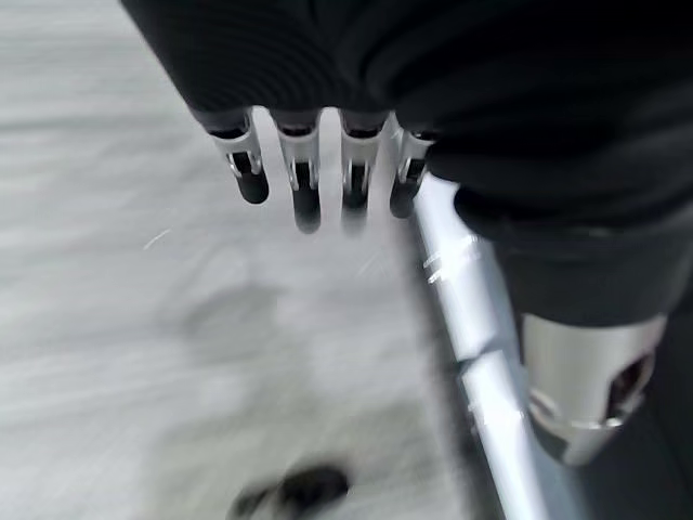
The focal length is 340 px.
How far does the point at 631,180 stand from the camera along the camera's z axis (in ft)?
0.20

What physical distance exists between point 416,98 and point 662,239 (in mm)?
66

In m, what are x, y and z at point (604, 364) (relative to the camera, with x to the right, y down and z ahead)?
(0.067, 0.023, 0.091)

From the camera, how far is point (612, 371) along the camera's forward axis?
92 millimetres

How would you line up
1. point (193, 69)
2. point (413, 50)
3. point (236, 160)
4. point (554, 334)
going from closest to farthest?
point (413, 50) → point (193, 69) → point (554, 334) → point (236, 160)

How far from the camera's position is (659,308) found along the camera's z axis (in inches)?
3.05

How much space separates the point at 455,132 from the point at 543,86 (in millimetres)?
14

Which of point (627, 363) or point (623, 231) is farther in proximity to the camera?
point (627, 363)

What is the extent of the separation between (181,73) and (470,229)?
6.7cm

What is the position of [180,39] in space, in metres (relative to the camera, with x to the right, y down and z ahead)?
(-0.030, -0.042, 0.059)

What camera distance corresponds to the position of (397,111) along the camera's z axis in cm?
5.8

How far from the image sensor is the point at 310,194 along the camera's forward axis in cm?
19.6

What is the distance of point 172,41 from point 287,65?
0.02 m

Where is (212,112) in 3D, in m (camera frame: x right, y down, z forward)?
(-0.036, -0.043, 0.086)

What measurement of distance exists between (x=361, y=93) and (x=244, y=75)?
1.05 inches

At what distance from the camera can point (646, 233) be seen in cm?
7.3

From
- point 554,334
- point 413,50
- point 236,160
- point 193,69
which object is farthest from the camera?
point 236,160

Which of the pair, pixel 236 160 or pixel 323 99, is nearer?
pixel 323 99

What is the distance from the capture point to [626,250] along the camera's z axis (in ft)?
0.25

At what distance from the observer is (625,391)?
0.322 ft

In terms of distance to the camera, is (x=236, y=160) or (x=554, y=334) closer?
(x=554, y=334)

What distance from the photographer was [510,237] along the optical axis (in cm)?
6.6
